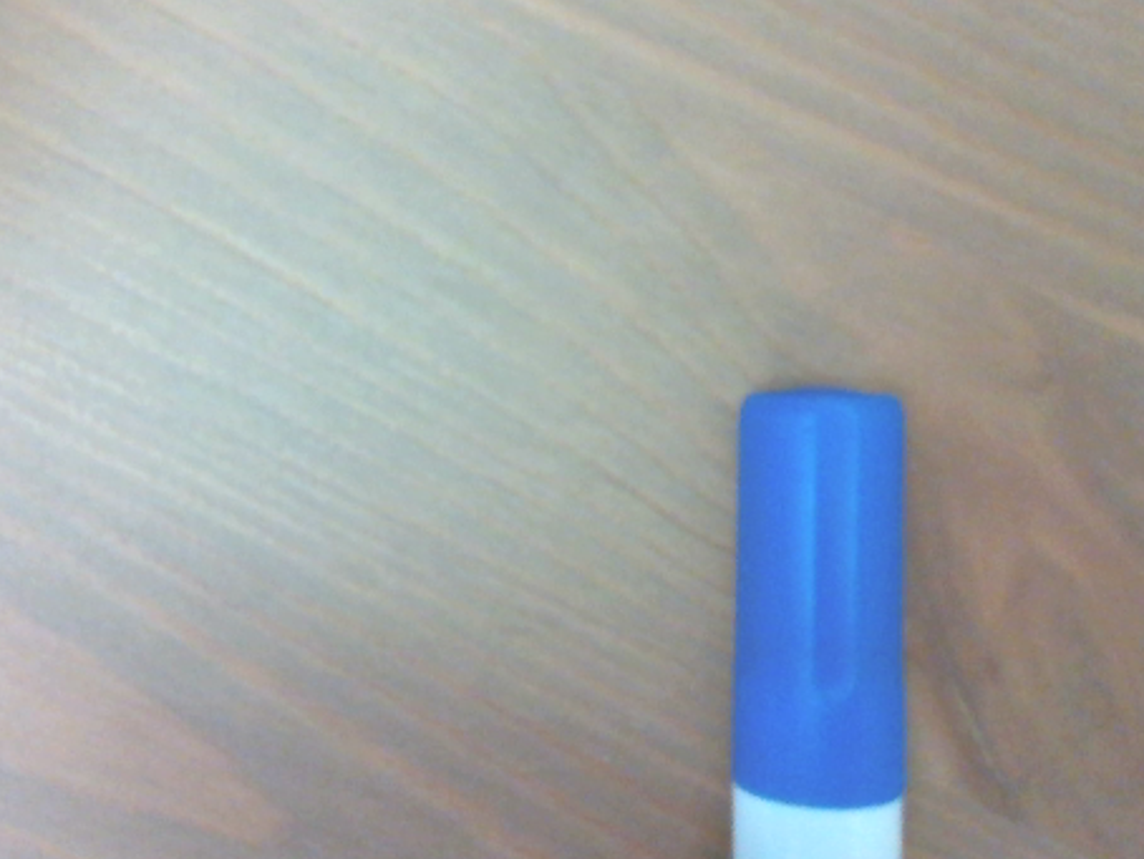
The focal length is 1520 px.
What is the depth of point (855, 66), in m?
0.151
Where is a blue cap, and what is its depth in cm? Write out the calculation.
Pixel: (822, 721)
Edge pixels: (820, 389), (820, 804)
Size in the image = 804 - 389 = 415 px
Actual size ≈ 3.7 cm
Depth = focal length · actual size / size in the image = 1520 · 3.7 / 415 = 13.6 cm
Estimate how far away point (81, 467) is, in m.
0.150
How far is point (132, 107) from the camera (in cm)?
14.9
